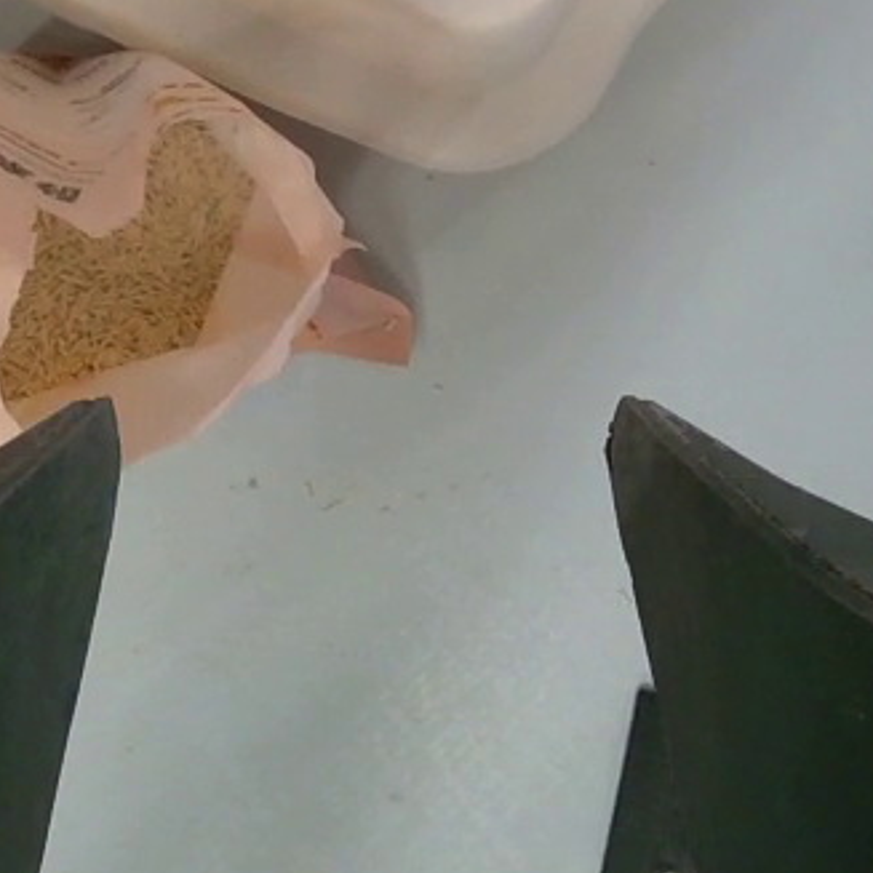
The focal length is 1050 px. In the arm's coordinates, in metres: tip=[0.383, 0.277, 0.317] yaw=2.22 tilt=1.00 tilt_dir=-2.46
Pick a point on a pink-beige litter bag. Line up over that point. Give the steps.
Pink-beige litter bag: at (17, 238)
Spot straight below the gripper: (402, 420)
Error right in the picture ≈ -0.077 m
Error up in the picture ≈ 0.038 m
Picture right, in the arm's axes = (cos(yaw), sin(yaw)) = (cos(2.22), sin(2.22)) = (-0.605, 0.797)
Picture up, in the arm's axes = (-sin(yaw), cos(yaw)) = (-0.797, -0.605)
Move = error right · picture right + error up · picture up = -0.077 · (-0.605, 0.797) + 0.038 · (-0.797, -0.605) = (0.016, -0.084) m
Target = tip + move = (0.383, 0.277) + (0.016, -0.084) = (0.399, 0.193) m
Distance to move = √(0.016² + (-0.084)²) = 0.086 m
Lined up already (within 0.02 m)? 0.086 ≥ 0.02, so no
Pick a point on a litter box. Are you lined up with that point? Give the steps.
Litter box: at (444, 73)
Spot straight below the gripper: (402, 420)
Error right in the picture ≈ 0.016 m
Error up in the picture ≈ 0.104 m
Picture right, in the arm's axes = (cos(yaw), sin(yaw)) = (cos(2.22), sin(2.22)) = (-0.605, 0.797)
Picture up, in the arm's axes = (-sin(yaw), cos(yaw)) = (-0.797, -0.605)
Move = error right · picture right + error up · picture up = 0.016 · (-0.605, 0.797) + 0.104 · (-0.797, -0.605) = (-0.093, -0.050) m
Target = tip + move = (0.383, 0.277) + (-0.093, -0.050) = (0.290, 0.227) m
Distance to move = √((-0.093)² + (-0.050)²) = 0.106 m
Lined up (within 0.02 m)? 0.106 ≥ 0.02, so no
